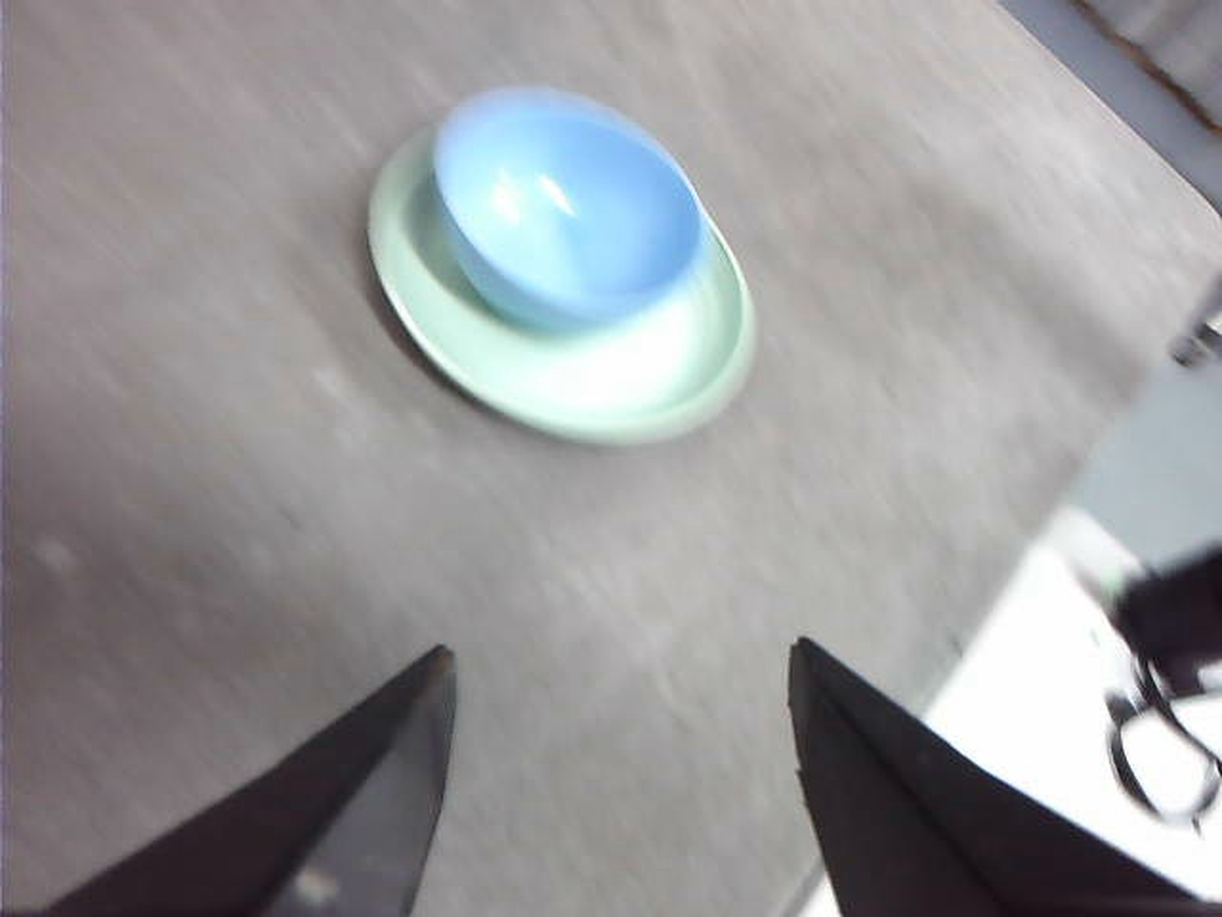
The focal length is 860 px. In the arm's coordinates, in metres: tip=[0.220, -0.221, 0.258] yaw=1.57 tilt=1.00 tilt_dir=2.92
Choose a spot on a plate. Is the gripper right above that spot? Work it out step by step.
Plate: pixel (611, 373)
Spot straight below the gripper: (419, 902)
Gap right in the picture: about 0.065 m
Gap up in the picture: about 0.245 m
Picture right, in the arm's axes = (cos(yaw), sin(yaw)) = (cos(1.57), sin(1.57)) = (0.001, 1.000)
Picture up, in the arm's axes = (-sin(yaw), cos(yaw)) = (-1.000, 0.001)
Move = gap right * picture right + gap up * picture up = 0.065 * (0.001, 1.000) + 0.245 * (-1.000, 0.001) = (-0.245, 0.065) m
New position = tip + move = (0.220, -0.221) + (-0.245, 0.065) = (-0.025, -0.156) m
Length of the move = sqrt((-0.245)^2 + 0.065^2) = 0.253 m
Lined up (within 0.02 m)? 0.253 >= 0.02, so no
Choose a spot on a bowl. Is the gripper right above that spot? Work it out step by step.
Bowl: pixel (564, 207)
Spot straight below the gripper: (419, 902)
Gap right in the picture: about 0.032 m
Gap up in the picture: about 0.346 m
Picture right, in the arm's axes = (cos(yaw), sin(yaw)) = (cos(1.57), sin(1.57)) = (0.001, 1.000)
Picture up, in the arm's axes = (-sin(yaw), cos(yaw)) = (-1.000, 0.001)
Move = gap right * picture right + gap up * picture up = 0.032 * (0.001, 1.000) + 0.346 * (-1.000, 0.001) = (-0.346, 0.032) m
New position = tip + move = (0.220, -0.221) + (-0.346, 0.032) = (-0.126, -0.189) m
Length of the move = sqrt((-0.346)^2 + 0.032^2) = 0.347 m
Lined up (within 0.02 m)? 0.347 >= 0.02, so no
